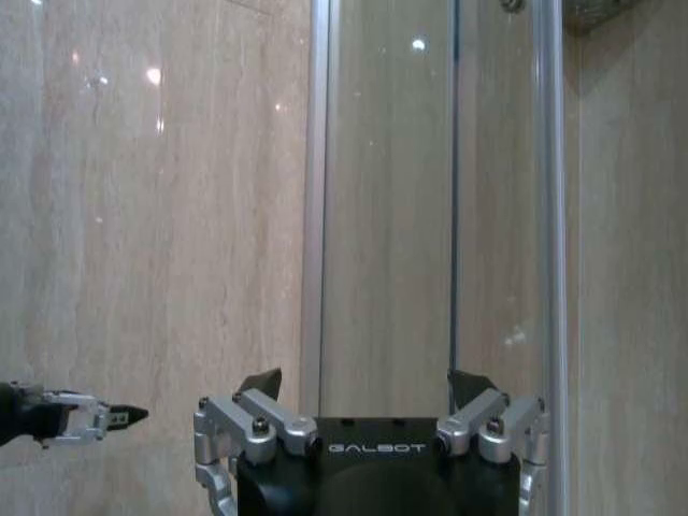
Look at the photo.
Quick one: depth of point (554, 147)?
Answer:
30.6 cm
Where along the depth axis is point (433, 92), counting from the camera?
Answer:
40.5 cm
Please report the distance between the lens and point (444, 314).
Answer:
38.0 cm
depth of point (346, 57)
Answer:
66.4 cm
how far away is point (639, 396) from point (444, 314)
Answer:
89.9 cm
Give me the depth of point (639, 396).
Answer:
92.6 cm
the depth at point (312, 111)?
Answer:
70.8 cm
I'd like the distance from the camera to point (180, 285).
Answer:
60.7 cm
